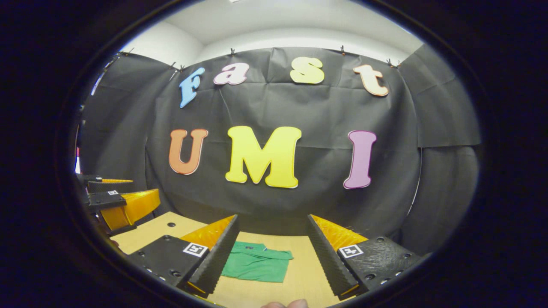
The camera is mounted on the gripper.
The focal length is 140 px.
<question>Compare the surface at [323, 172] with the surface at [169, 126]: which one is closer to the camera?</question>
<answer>Going with the surface at [323, 172].</answer>
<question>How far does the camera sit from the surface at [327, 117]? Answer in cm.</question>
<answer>Approximately 60.6 centimeters.</answer>
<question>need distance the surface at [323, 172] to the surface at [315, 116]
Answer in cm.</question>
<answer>Close to 29.8 centimeters.</answer>
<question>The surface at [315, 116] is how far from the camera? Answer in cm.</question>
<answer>About 61.2 centimeters from the camera.</answer>
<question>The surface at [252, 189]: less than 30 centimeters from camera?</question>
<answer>No.</answer>
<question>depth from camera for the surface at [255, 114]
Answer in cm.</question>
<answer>Looks like 64.6 centimeters.</answer>
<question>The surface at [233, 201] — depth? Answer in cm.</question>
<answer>Roughly 62.5 centimeters from the viewpoint.</answer>
